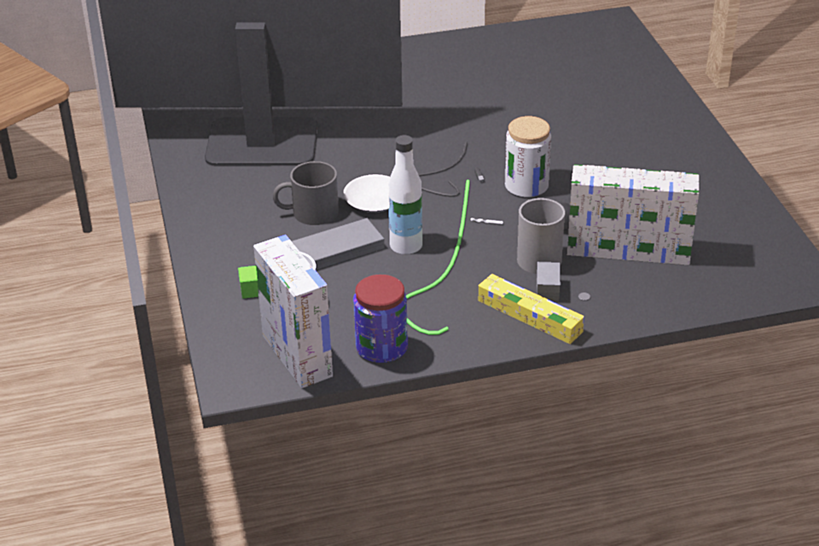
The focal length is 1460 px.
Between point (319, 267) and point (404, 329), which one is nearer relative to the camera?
point (404, 329)

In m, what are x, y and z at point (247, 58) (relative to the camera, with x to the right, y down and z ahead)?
(-0.314, -0.417, 2.837)

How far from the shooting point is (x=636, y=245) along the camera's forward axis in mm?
2646

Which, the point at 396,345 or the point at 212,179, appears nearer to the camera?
the point at 396,345

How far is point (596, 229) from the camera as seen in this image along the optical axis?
263.9 centimetres

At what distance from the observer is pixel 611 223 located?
8.615 ft

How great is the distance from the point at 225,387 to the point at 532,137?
2.523ft

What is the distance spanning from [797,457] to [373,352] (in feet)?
4.430

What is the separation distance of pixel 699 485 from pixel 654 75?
0.923 m

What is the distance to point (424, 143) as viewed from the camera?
2.984m

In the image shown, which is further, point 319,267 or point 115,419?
point 115,419

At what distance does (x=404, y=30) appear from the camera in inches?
182.91

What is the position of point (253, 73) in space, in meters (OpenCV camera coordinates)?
(-0.305, -0.390, 2.859)

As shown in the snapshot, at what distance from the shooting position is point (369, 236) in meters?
2.698

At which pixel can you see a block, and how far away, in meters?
(248, 281), 2.578 meters

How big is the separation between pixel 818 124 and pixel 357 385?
2515 mm

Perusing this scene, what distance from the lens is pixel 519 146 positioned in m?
2.757

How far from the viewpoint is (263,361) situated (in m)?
2.468
